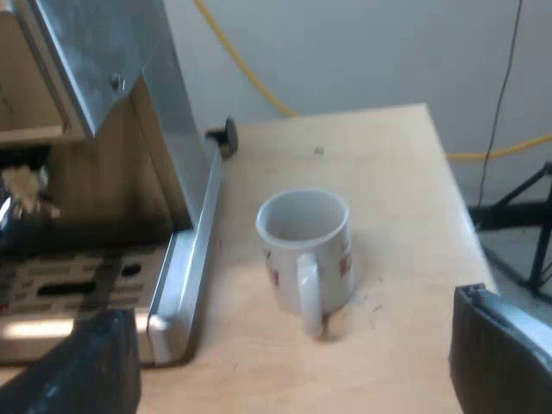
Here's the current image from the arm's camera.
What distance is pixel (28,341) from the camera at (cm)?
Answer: 45.4
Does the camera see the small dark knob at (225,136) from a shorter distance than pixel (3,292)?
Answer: No
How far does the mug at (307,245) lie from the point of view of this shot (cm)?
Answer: 42.9
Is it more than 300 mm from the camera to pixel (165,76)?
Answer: Yes
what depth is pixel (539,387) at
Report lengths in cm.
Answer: 8.1
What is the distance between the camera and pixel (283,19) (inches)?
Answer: 47.2
